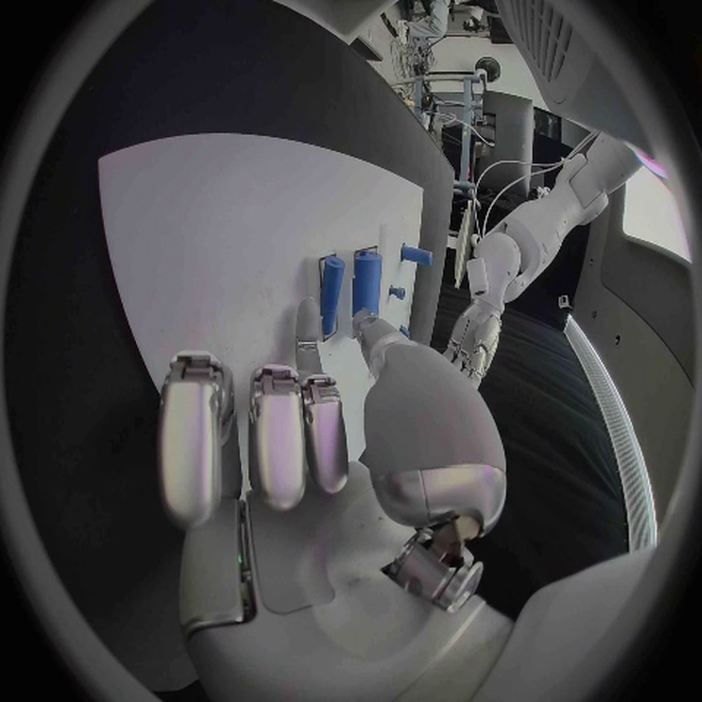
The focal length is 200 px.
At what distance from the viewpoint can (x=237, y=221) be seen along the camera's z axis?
88 millimetres

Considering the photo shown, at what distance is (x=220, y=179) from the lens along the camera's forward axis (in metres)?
0.073

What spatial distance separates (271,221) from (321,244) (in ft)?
0.150

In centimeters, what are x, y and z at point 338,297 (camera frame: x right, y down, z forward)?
(-0.6, -3.2, 14.6)

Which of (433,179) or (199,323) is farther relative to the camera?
(433,179)

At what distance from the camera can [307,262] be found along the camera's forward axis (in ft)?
0.450

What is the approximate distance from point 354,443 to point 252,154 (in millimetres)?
325

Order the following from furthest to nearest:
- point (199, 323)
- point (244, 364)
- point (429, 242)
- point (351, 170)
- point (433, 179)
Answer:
point (429, 242) > point (433, 179) > point (351, 170) > point (244, 364) > point (199, 323)

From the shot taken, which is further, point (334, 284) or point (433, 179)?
point (433, 179)

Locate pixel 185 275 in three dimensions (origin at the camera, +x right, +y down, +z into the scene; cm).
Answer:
(-7.9, -2.9, 7.4)

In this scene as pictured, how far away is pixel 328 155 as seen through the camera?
121mm

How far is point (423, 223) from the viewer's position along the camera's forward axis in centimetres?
32.9

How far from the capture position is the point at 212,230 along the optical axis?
0.259 feet

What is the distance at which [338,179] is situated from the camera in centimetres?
13.6

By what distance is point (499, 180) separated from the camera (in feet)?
3.046

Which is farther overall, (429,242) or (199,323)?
(429,242)

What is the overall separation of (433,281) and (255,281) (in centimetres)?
52.6

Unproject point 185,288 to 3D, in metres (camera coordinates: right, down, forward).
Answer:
(-0.080, -0.024, 0.076)

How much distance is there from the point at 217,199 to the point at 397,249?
0.219 meters

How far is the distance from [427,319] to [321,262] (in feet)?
1.635

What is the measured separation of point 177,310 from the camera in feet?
0.248

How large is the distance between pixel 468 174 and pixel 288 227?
1562 millimetres

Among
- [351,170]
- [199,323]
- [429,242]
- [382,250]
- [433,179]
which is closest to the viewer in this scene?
[199,323]
